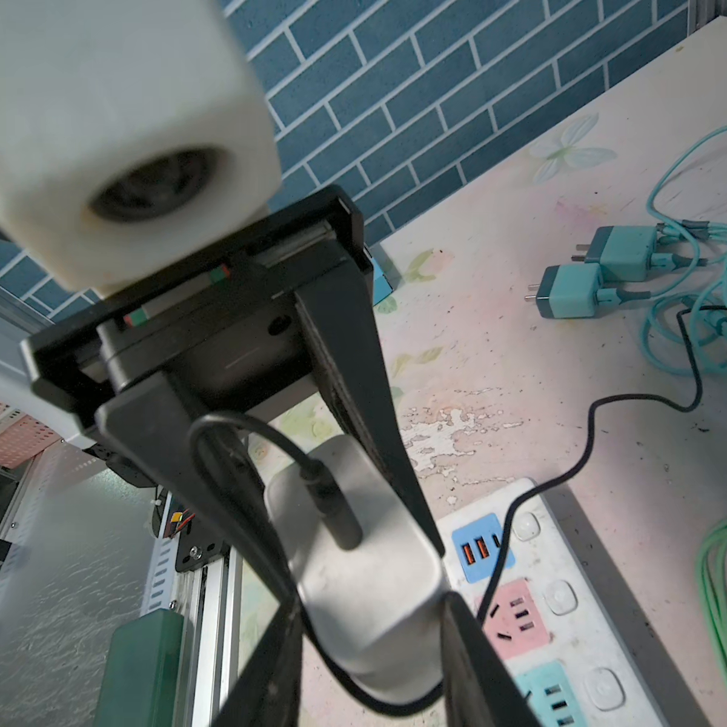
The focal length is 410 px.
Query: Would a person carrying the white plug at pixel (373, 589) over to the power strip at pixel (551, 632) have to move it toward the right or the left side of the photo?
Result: right
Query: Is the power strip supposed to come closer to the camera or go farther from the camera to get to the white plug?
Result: closer
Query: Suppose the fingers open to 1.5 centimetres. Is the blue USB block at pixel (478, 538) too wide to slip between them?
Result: yes
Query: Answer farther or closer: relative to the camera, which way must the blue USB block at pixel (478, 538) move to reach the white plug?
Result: closer
